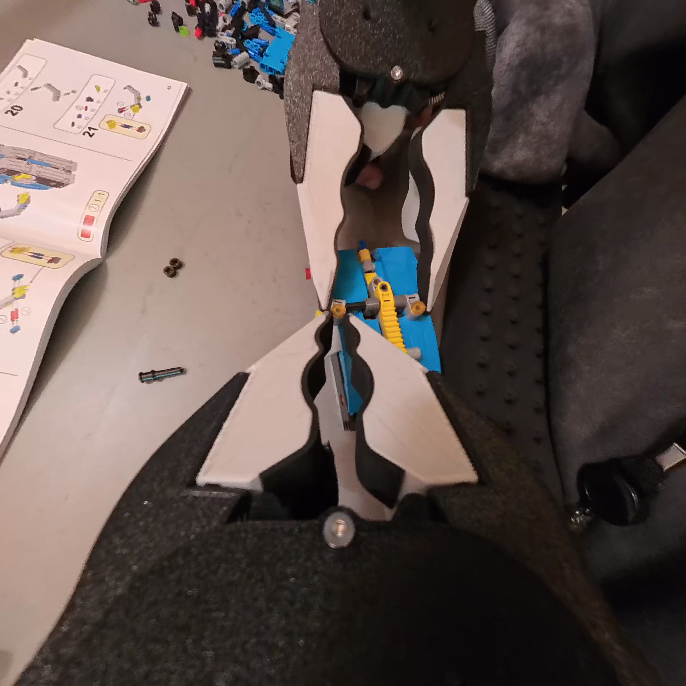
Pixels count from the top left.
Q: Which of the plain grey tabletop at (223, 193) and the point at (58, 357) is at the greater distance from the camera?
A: The plain grey tabletop at (223, 193)
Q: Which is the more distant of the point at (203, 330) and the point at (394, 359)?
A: The point at (203, 330)
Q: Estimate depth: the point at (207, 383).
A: 0.196 m
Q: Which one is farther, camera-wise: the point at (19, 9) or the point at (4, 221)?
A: The point at (19, 9)
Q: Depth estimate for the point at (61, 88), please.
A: 0.234 m
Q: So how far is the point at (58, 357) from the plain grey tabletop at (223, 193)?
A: 0.166 m
